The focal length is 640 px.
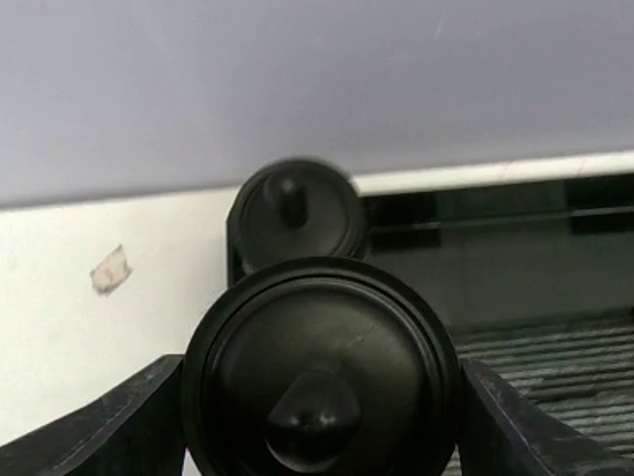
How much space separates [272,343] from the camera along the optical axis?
131mm

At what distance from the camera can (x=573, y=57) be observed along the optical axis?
32.6 cm

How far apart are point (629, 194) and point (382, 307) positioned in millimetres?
300

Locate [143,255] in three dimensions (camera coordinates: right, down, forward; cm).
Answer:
(-11.1, 1.2, 41.8)

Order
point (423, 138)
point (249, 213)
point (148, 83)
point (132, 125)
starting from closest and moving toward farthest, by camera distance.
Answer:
point (249, 213), point (148, 83), point (132, 125), point (423, 138)

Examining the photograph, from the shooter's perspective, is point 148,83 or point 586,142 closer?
point 148,83

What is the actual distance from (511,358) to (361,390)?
0.838ft

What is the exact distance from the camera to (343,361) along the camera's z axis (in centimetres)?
12.9

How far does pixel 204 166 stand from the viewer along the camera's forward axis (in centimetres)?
40.7

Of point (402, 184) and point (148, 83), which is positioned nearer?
point (148, 83)

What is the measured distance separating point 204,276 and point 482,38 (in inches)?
8.46

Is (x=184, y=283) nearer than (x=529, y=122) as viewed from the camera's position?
No

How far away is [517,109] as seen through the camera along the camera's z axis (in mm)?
365

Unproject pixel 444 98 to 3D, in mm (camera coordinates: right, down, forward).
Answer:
(70, -76, 354)

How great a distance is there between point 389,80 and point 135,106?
0.13 meters

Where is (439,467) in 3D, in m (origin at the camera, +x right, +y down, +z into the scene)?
(0.026, 0.048, 0.128)

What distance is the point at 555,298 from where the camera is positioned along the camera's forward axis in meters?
0.37

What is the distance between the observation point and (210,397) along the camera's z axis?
0.13 m

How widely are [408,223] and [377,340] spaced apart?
10.65 inches

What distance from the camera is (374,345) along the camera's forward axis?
0.13 meters

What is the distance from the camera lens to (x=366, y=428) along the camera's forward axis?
0.416 ft

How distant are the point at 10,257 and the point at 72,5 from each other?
207 millimetres

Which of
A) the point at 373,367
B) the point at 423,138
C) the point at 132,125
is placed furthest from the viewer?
the point at 423,138
